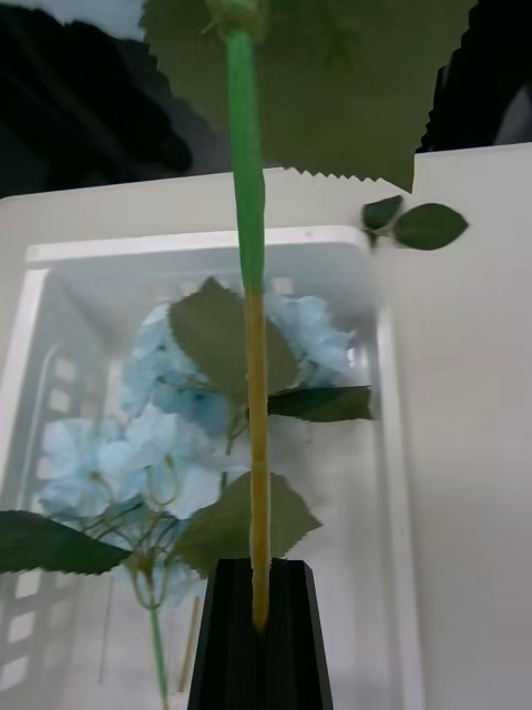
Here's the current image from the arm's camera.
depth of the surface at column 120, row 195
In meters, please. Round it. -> 0.48 meters
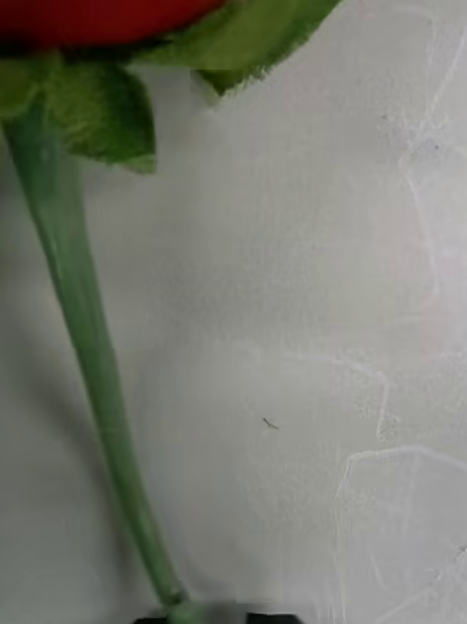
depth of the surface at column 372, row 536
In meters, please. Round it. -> 0.10 meters
